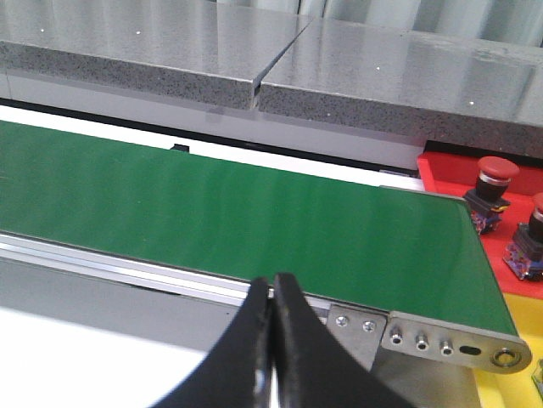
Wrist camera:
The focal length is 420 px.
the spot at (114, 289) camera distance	276 millimetres.
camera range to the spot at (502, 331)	241 millimetres.
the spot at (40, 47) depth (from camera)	557 millimetres.
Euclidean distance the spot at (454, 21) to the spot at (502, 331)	1028 millimetres.
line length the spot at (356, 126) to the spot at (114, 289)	353 millimetres.
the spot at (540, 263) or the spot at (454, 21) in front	The spot at (540, 263).
